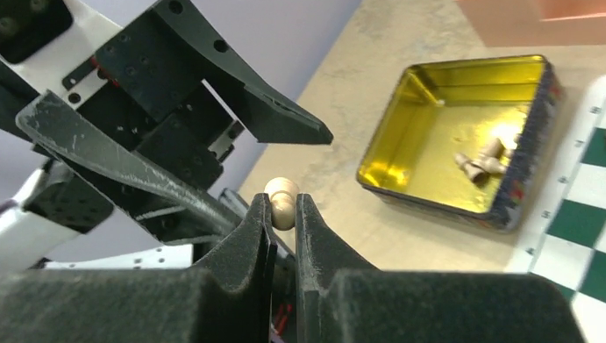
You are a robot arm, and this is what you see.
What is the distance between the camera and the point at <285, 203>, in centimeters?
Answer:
13 centimeters.
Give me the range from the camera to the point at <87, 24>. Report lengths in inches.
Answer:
8 inches.
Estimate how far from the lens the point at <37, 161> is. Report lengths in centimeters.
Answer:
58 centimeters.
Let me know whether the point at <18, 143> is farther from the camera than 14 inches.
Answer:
Yes.
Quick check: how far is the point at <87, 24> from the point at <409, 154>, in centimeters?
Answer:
39 centimeters.
